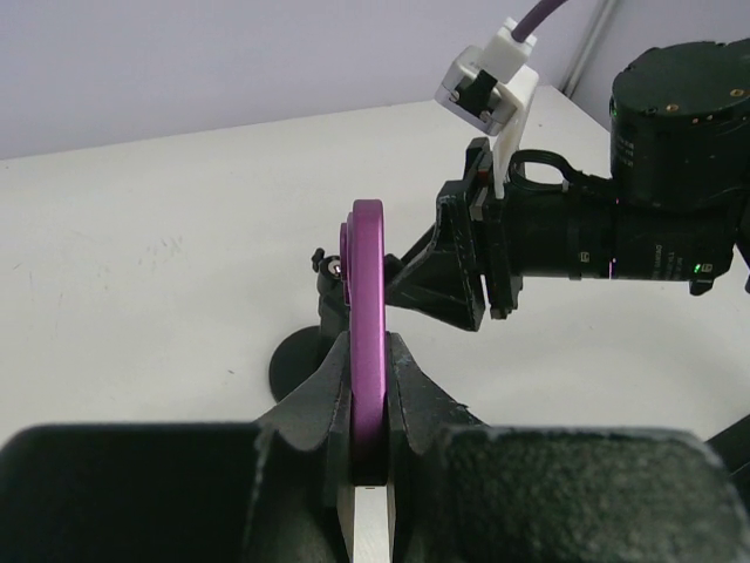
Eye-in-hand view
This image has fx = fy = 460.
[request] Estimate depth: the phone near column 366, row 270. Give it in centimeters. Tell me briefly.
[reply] Around 11.2 cm.
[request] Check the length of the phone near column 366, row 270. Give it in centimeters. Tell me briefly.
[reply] Looks like 6.4 cm.
